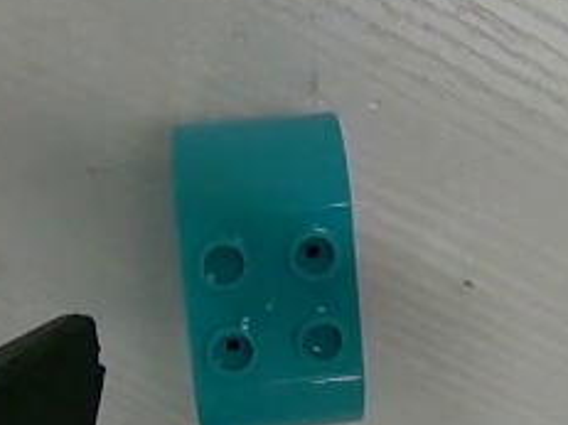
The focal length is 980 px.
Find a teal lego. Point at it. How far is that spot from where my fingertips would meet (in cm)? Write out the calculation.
Where the fingertips would meet: pixel (371, 332), depth: about 14.9 cm
Teal lego: pixel (266, 234), depth: about 17.4 cm
Forward = object depth - fingertip depth = 17.4 - 14.9 = 2.5 cm
Right of the fingertips: about -2.0 cm
Down from the fingertips: about -1.4 cm
Distance = sqrt(forward^2 + right^2 + down^2) = sqrt(2.5^2 + (-2.0)^2 + (-1.4)^2) = 3.5 cm
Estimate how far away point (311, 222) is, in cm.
17.6
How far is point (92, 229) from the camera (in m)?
0.206
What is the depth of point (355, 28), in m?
0.209
